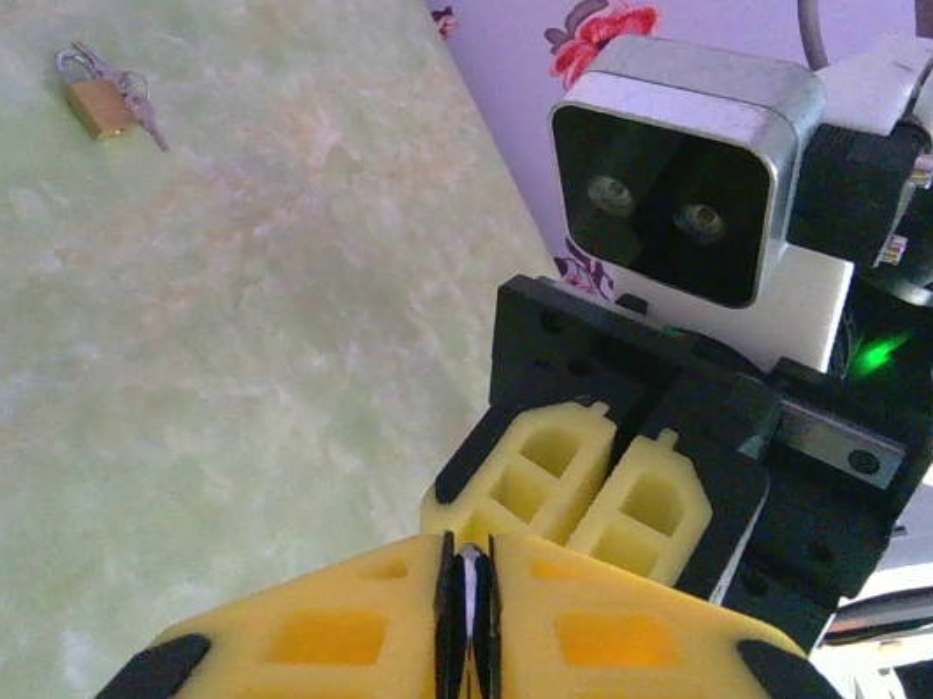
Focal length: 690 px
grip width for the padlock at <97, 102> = 2.3 centimetres
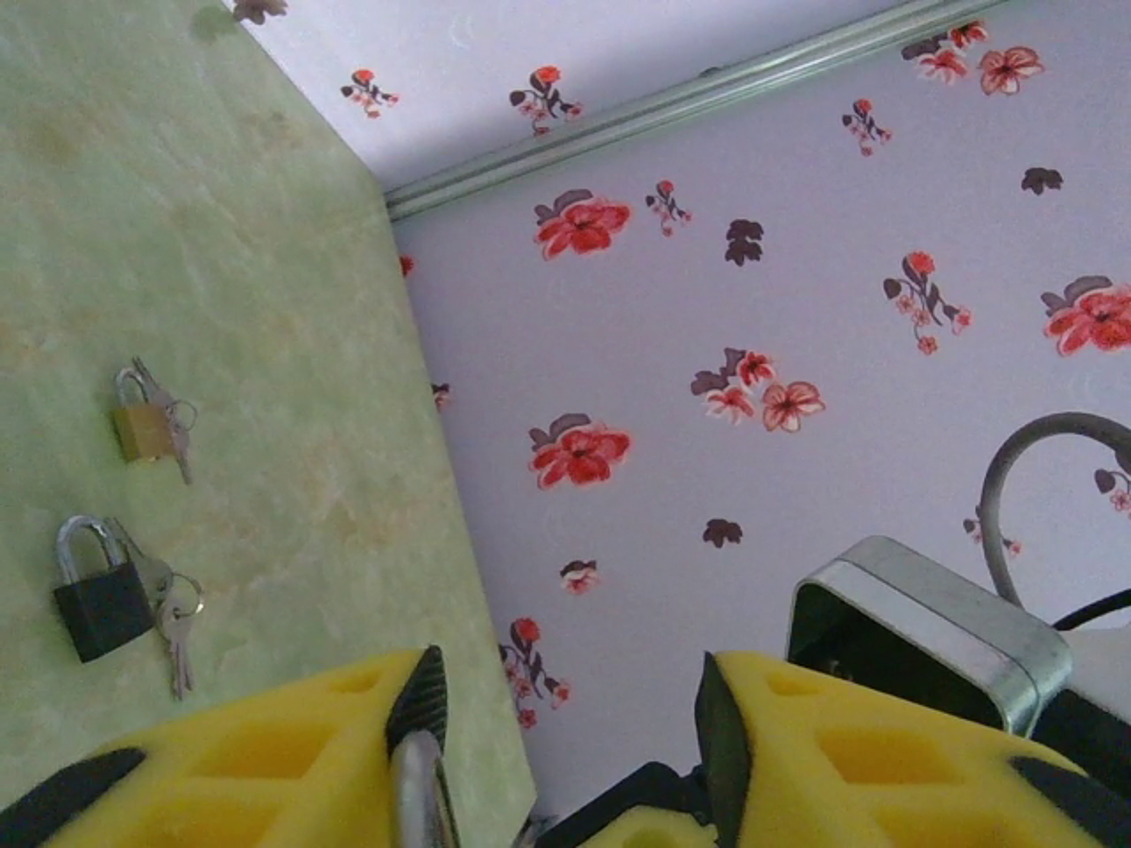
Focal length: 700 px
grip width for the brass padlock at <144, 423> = 2.0 centimetres
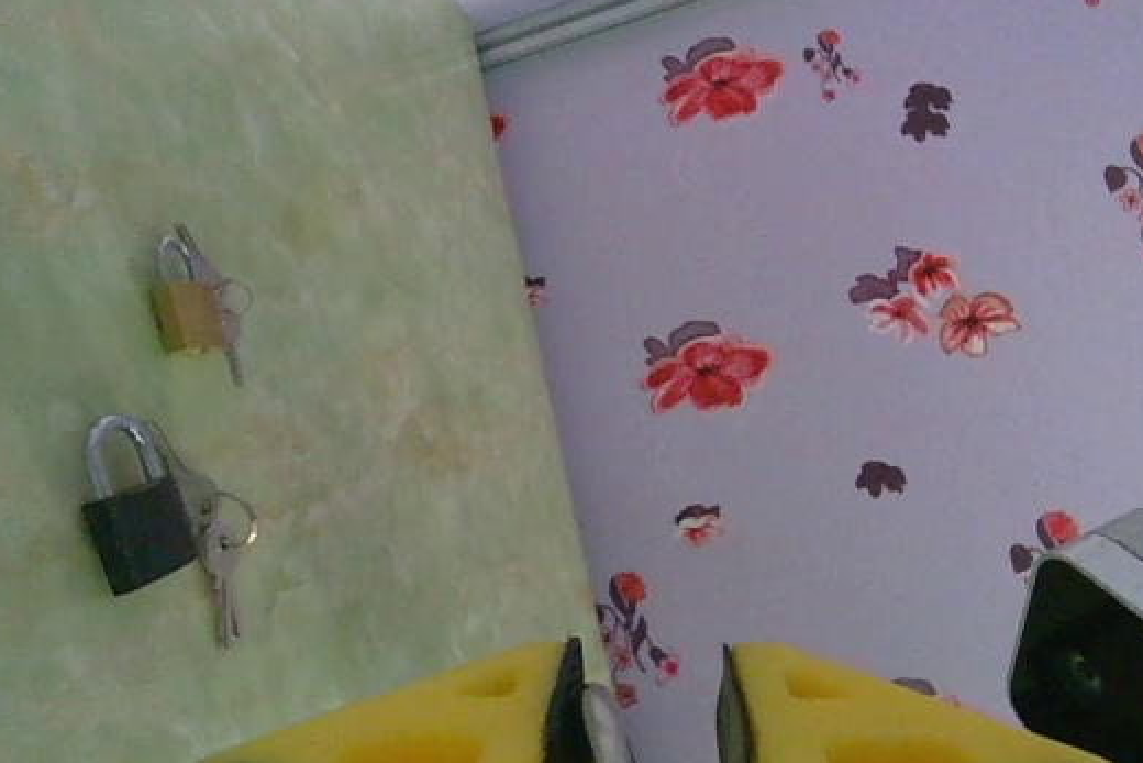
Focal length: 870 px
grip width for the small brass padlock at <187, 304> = 2.1 centimetres
